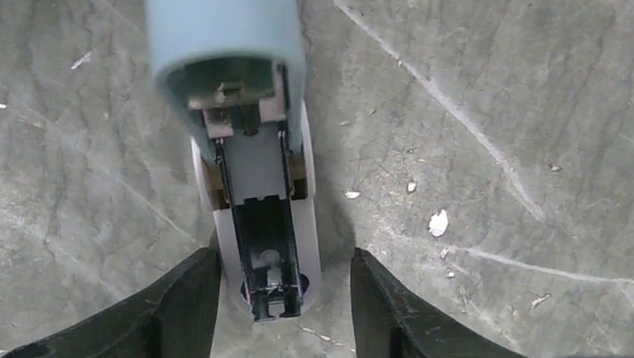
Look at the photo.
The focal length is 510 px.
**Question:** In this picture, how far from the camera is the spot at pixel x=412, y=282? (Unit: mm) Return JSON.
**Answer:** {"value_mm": 161}

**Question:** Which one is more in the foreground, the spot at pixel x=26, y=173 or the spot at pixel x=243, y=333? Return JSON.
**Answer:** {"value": "spot at pixel x=26, y=173"}

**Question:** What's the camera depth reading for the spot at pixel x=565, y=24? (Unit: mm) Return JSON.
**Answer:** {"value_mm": 142}

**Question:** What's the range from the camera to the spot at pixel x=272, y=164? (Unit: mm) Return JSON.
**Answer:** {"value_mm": 124}

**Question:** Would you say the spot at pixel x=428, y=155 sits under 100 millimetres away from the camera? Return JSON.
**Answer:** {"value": false}

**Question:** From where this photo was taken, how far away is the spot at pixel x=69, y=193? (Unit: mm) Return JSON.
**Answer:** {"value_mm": 140}

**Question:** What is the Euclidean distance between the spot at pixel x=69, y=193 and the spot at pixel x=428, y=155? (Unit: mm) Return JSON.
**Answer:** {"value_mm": 102}

